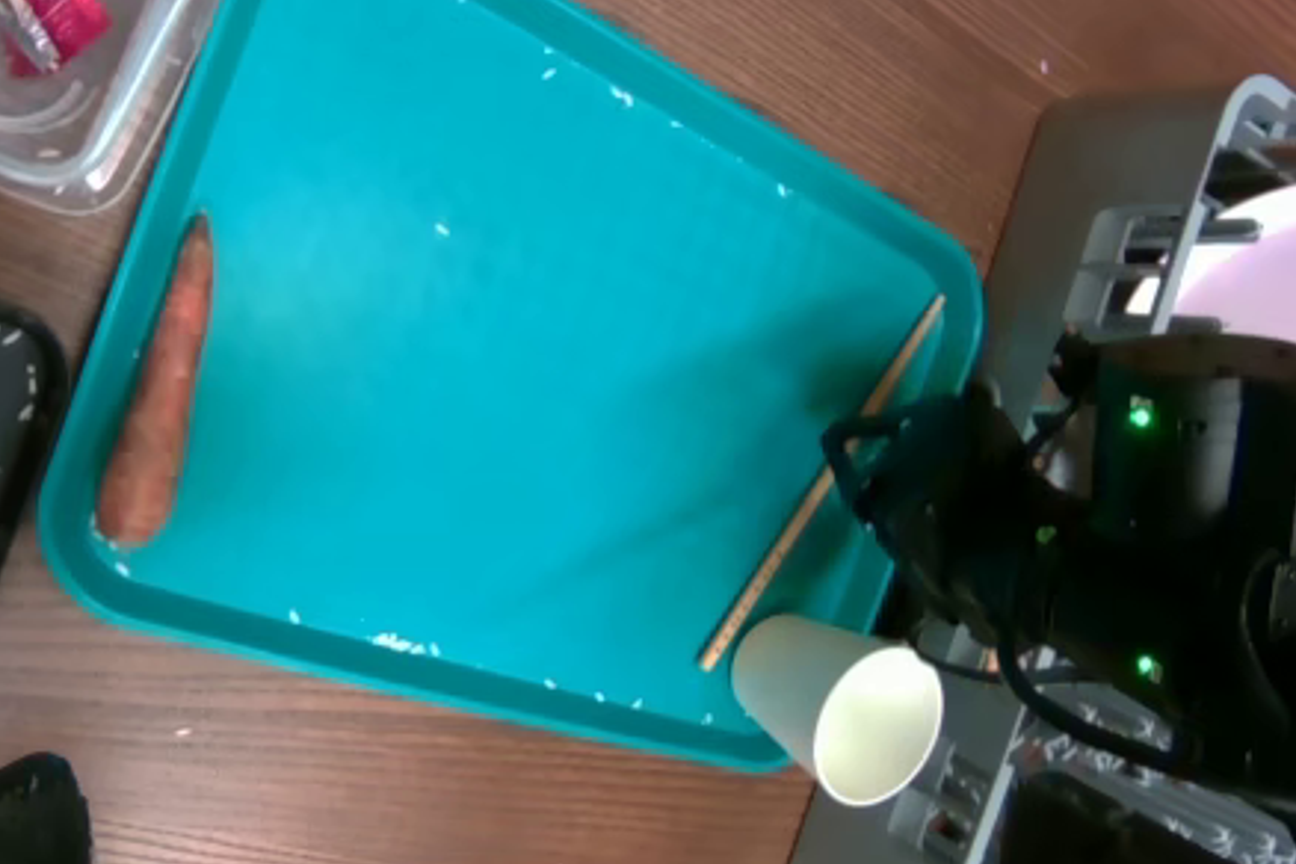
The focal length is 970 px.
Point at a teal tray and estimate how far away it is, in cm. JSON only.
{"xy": [575, 291], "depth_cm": 43.9}
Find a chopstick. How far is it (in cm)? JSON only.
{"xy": [726, 637], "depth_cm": 50.3}
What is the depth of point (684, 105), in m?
0.437
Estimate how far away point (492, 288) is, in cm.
42.2
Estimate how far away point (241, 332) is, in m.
0.383
